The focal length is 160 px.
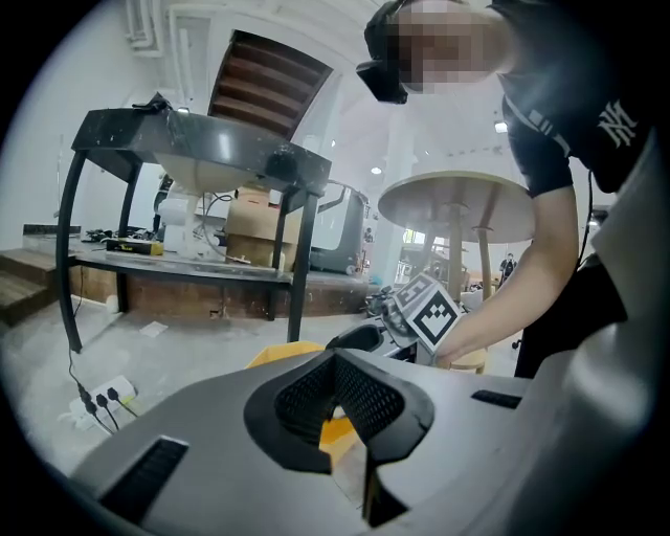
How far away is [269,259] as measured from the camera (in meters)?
1.10

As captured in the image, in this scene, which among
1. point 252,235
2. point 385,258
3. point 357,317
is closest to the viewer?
point 252,235

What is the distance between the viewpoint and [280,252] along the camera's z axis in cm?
91.5

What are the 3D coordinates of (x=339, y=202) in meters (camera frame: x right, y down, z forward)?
(0.056, -0.721, 1.648)

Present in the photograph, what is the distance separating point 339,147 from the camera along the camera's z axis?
5.63 meters

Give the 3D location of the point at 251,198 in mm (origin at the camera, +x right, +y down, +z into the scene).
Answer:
(-784, -667, 1329)

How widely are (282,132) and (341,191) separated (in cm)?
142.6

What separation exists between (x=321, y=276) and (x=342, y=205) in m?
0.85

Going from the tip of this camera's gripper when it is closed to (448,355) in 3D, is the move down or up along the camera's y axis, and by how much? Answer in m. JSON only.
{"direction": "down", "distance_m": 0.070}

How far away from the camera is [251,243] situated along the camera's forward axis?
1.01m

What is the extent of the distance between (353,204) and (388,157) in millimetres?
758

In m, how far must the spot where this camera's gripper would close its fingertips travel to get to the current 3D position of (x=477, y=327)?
0.20

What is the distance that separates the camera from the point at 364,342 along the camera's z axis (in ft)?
0.82

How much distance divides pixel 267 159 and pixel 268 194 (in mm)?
1182

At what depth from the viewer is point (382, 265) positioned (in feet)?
5.26

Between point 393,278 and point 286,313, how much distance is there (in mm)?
1148

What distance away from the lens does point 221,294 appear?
0.80 meters

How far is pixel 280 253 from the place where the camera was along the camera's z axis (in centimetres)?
91.7

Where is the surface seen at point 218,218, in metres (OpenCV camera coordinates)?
(-1.044, -0.454, 1.201)

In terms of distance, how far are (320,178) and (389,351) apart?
0.56m

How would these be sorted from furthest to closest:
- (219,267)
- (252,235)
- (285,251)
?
(285,251)
(252,235)
(219,267)

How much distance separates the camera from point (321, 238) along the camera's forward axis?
5.222ft

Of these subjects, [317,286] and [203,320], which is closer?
[203,320]

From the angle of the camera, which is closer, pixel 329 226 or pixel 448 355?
pixel 448 355

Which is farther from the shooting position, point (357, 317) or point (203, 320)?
point (357, 317)

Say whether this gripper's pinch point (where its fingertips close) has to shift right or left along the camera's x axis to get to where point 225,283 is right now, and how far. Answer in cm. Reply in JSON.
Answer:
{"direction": "left", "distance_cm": 38.6}

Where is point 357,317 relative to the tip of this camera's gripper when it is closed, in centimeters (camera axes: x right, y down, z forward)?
(19.0, 37.1, 121.5)
